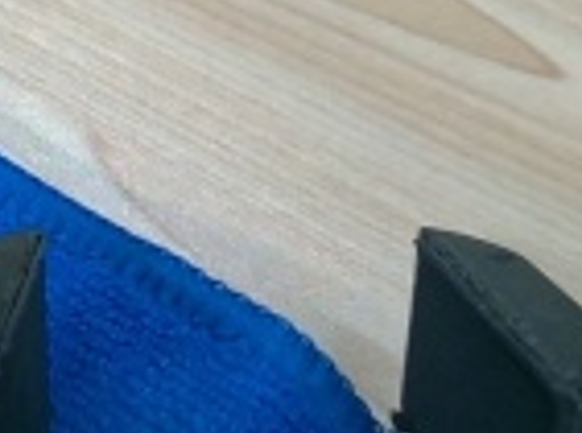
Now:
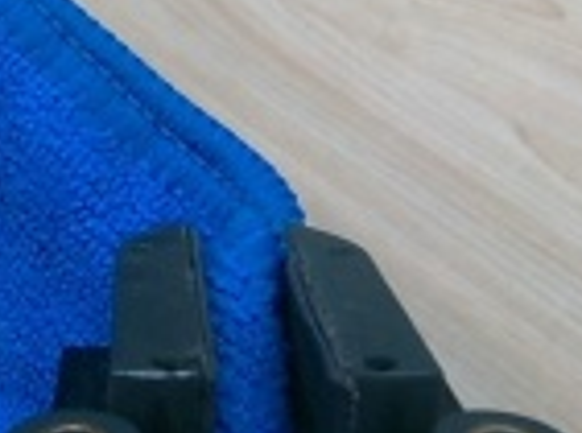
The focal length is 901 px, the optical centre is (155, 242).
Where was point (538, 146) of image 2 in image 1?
[122, 170]
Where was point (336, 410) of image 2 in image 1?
on the gripper
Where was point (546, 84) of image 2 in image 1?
[144, 33]
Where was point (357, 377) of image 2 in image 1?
on the gripper
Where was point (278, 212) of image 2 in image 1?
moved
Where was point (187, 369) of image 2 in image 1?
on the gripper
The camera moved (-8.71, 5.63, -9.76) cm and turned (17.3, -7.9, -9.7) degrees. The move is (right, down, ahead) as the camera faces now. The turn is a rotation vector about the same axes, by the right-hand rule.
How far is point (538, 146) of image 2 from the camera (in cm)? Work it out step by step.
In image 1: (122, 170)
Lens distortion: small
Without the rotation = (122, 170) rotated by (-17.3, 7.9, 9.7) degrees = (237, 451)
Parallax in y = 451 - 146 = 305 px
Pixels from centre = 451 - 242 = 209 px
Depth = (focal length * move down - pixels from centre * move ahead) / parallax = (901 * 5.63 - 209 * (-9.76)) / 305 = (5072.63 - (-2039.84)) / 305 = 7112.47 / 305 = 23.3 cm
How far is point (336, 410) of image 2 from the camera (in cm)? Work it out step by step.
In image 1: it moves with the camera, so can't triangulate
Depth ≈ 7.6 cm
